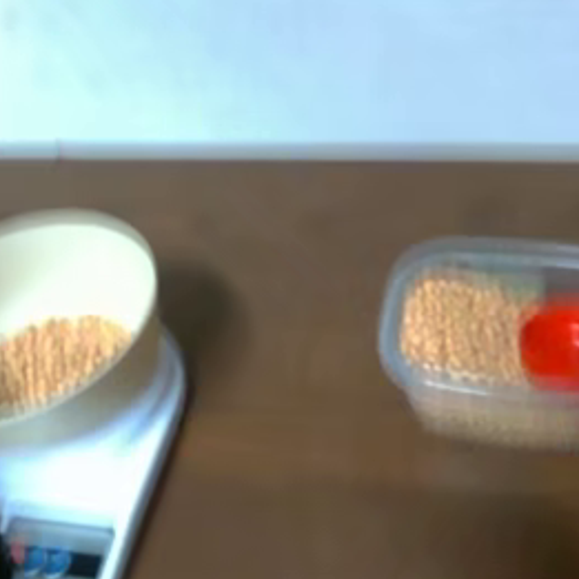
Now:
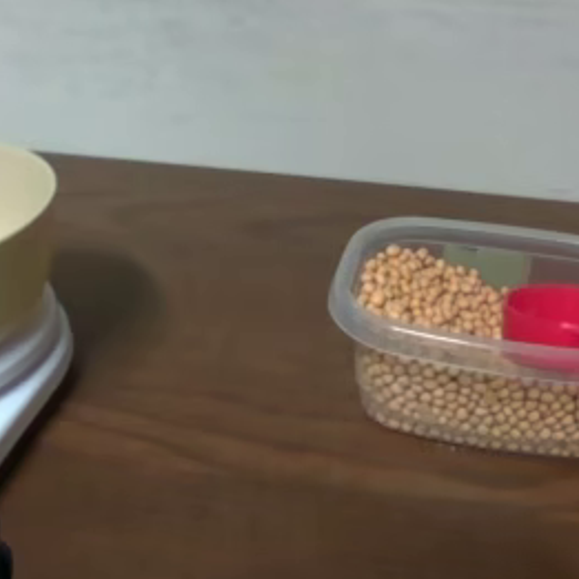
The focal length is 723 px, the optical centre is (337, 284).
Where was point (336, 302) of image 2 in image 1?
[384, 354]
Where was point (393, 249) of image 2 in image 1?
[429, 282]
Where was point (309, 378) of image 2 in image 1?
[371, 386]
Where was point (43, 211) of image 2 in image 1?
[152, 301]
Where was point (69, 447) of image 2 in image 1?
[198, 465]
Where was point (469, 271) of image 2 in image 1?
[493, 294]
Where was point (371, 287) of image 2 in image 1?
[412, 329]
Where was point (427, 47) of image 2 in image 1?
[454, 42]
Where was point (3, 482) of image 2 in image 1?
[157, 499]
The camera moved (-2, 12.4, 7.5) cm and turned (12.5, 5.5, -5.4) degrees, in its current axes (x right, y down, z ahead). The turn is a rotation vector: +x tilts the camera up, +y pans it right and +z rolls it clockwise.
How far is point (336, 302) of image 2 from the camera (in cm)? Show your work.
In image 1: (384, 354)
Lens distortion: small
Without the rotation = (384, 354) rotated by (-12.5, -5.5, 5.4) degrees = (300, 520)
Parallax in y = 520 - 302 = 218 px
Pixels from centre = 520 - 284 = 236 px
Depth = (focal length * move down - pixels from centre * move ahead) / parallax = (723 * 12.4 - 236 * 7.5) / 218 = (8965.2 - 1770) / 218 = 7195.2 / 218 = 33.0 cm
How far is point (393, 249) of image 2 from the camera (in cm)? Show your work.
In image 1: (429, 282)
Lens distortion: small
Without the rotation = (429, 282) rotated by (-12.5, -5.5, 5.4) degrees = (353, 447)
Parallax in y = 447 - 249 = 198 px
Pixels from centre = 447 - 284 = 163 px
Depth = (focal length * move down - pixels from centre * move ahead) / parallax = (723 * 12.4 - 163 * 7.5) / 198 = (8965.2 - 1222.5) / 198 = 7742.7 / 198 = 39.1 cm
